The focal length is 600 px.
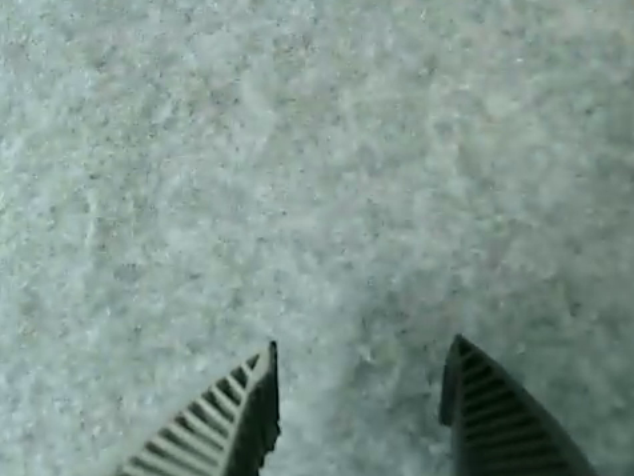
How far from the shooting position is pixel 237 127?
0.629 ft

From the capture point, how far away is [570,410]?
0.441 ft

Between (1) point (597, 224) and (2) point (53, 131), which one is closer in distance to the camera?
(1) point (597, 224)

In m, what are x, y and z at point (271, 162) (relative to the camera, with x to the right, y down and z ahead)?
(-0.014, -0.023, 0.183)

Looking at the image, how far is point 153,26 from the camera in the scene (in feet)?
0.717

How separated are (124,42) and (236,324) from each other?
0.117 m

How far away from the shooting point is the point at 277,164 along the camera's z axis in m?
0.182

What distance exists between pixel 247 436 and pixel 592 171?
0.347 ft

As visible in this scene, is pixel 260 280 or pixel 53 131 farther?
pixel 53 131

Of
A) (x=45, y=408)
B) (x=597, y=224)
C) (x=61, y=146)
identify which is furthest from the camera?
(x=61, y=146)

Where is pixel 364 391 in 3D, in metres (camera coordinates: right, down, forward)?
(0.012, 0.039, 0.152)

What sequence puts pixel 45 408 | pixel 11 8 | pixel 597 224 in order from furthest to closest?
pixel 11 8 → pixel 45 408 → pixel 597 224

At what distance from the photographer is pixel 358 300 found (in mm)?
160

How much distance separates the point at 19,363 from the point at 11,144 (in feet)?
0.269

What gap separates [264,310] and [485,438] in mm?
86

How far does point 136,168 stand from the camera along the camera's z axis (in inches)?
7.88

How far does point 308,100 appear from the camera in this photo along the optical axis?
0.185 metres

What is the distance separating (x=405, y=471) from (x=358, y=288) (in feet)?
0.156

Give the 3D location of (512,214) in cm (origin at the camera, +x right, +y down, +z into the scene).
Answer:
(5.0, -0.6, 15.3)

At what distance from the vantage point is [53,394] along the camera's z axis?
18.7 cm

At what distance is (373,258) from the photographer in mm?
162

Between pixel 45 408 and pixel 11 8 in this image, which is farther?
pixel 11 8

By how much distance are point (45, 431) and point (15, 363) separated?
1.02 inches
